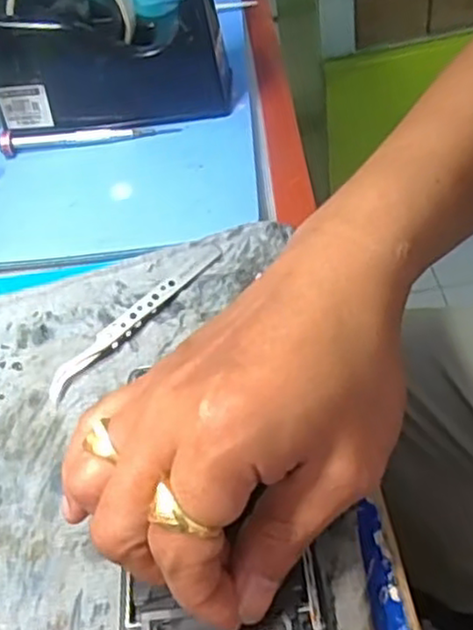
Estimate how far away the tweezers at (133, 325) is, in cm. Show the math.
Edge pixels: (48, 400), (214, 253)
Physical span parallel to the image plane ≈ 11.4 cm
Apparent span = √((214 - 48)² + (400 - 253)²) = 222 px
Focal length ≈ 700 px
Distance from the camera = focal length · physical span / apparent span = 700 · 11.4 / 222 = 35.9 cm
